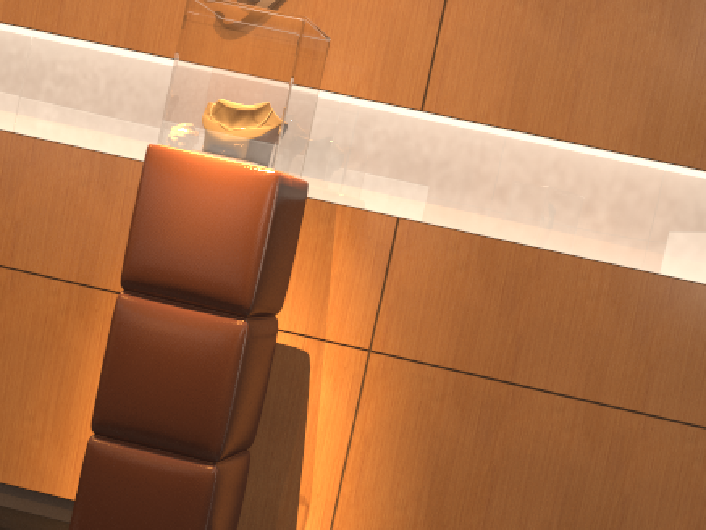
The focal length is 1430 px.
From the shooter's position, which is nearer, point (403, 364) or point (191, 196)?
point (191, 196)

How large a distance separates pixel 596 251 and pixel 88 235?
1.95 metres

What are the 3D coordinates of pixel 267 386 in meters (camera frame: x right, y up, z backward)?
(-0.30, -0.43, -5.11)

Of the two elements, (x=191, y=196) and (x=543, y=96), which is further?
(x=543, y=96)

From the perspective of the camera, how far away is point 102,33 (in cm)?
562

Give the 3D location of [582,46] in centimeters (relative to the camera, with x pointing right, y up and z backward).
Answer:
(84, 80, -529)

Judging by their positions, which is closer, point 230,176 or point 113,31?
point 230,176

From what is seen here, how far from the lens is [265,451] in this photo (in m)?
5.48

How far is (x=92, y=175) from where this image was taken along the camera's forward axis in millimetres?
5621

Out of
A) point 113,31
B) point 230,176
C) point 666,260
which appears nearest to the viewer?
point 230,176

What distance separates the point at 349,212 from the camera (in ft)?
17.8

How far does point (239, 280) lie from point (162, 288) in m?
0.26

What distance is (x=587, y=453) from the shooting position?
17.3 feet

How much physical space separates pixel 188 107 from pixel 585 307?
1632 millimetres

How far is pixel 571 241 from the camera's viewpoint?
5290 mm

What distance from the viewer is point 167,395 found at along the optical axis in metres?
4.70

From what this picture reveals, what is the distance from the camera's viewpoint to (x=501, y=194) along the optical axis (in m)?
5.34

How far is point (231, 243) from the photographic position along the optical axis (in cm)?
467

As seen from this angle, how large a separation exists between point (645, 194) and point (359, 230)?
107 centimetres

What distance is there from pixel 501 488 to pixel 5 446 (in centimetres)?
195

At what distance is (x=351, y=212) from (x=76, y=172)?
1086mm

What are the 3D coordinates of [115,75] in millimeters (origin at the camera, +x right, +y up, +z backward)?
(-905, 722, -5616)

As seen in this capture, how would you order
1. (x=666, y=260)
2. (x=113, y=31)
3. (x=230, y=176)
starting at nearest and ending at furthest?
(x=230, y=176) → (x=666, y=260) → (x=113, y=31)
